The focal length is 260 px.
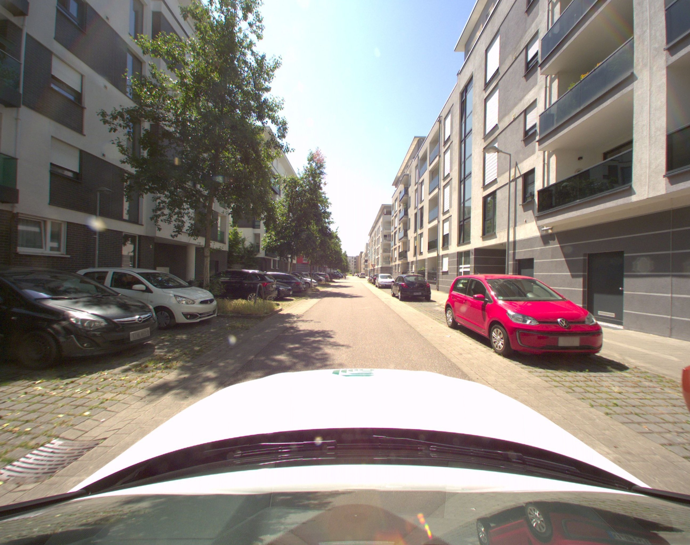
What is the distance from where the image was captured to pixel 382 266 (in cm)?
6573

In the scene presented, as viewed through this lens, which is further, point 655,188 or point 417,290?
point 417,290

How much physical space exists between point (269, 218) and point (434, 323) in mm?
8077

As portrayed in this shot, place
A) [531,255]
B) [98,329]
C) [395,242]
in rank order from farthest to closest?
[395,242]
[531,255]
[98,329]

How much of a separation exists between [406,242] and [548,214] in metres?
29.0

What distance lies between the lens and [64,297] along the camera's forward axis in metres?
4.21

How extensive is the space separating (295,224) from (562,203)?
53.9ft

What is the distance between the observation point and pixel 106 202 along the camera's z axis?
1101 centimetres

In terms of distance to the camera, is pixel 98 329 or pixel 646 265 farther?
pixel 646 265

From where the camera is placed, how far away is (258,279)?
11.5 meters

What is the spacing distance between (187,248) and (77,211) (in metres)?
7.31

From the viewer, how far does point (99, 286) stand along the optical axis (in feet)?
16.8

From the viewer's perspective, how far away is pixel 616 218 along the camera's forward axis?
24.3 feet

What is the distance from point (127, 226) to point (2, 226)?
4281 millimetres

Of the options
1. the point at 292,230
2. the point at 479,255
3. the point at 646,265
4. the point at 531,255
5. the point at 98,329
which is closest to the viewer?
the point at 98,329

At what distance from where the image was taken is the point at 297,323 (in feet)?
24.9

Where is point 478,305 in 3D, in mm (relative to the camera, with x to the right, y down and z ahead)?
(2757, 734, 5540)

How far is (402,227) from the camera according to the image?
38.1m

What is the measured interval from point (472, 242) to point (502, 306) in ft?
40.9

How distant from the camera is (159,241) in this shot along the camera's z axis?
1568cm

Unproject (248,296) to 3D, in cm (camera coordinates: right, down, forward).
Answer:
(-443, 110, 1132)

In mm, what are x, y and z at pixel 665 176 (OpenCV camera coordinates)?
(6931, -2057, 5674)

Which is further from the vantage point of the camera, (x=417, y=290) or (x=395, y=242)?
(x=395, y=242)
